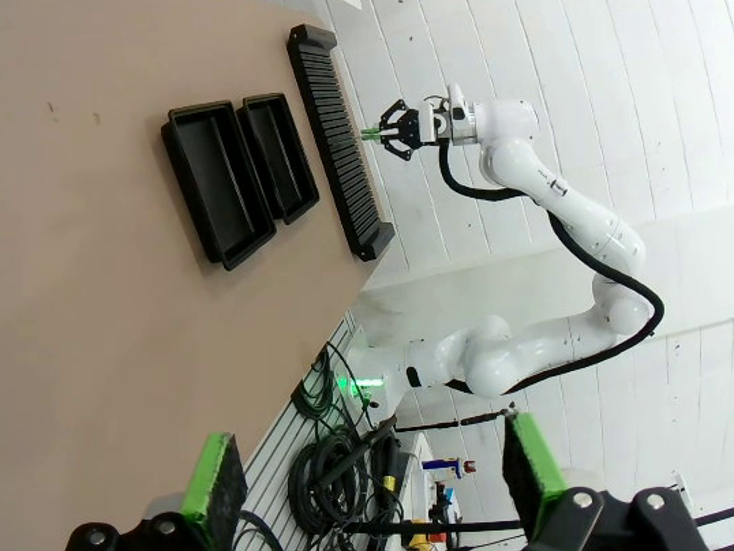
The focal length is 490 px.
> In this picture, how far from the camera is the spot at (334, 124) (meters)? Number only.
0.96
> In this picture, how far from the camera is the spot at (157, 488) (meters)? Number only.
0.40
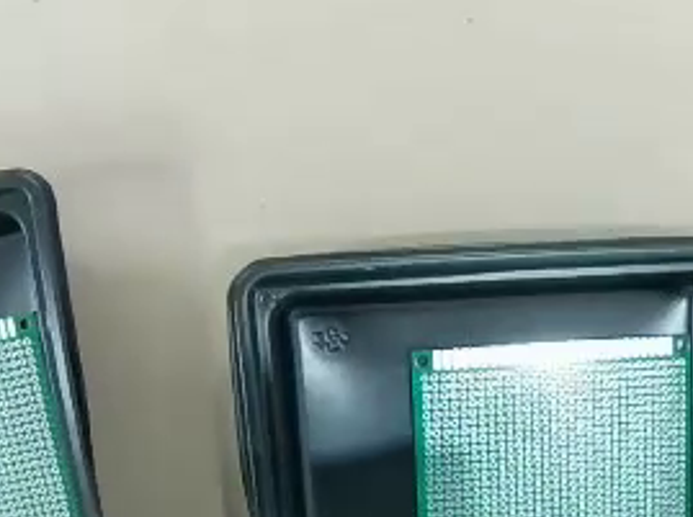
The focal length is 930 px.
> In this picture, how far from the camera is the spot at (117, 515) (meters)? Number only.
0.24
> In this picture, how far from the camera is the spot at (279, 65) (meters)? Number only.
0.24
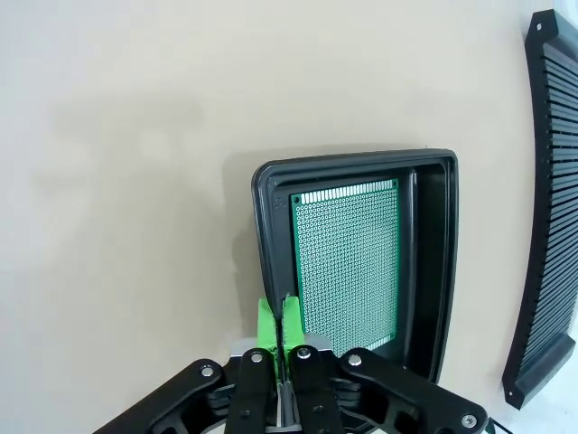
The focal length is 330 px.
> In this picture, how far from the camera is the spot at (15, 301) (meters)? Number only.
0.13
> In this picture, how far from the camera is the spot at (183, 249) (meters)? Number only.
0.16
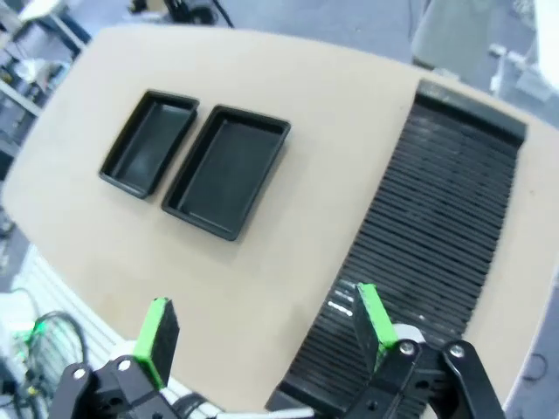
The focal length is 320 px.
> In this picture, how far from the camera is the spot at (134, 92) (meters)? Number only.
0.59
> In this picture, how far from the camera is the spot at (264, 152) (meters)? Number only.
0.47
